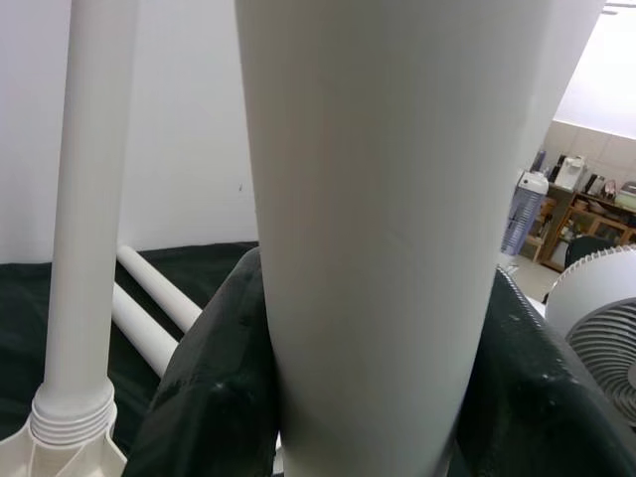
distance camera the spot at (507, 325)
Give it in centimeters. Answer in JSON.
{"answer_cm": 6.1}

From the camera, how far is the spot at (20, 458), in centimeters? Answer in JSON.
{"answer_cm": 27.5}

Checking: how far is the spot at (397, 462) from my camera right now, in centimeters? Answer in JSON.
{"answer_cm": 6.1}

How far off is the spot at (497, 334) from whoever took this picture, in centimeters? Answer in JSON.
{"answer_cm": 6.1}

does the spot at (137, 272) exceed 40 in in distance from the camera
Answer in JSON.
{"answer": false}

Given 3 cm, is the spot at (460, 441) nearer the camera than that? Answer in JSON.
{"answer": false}

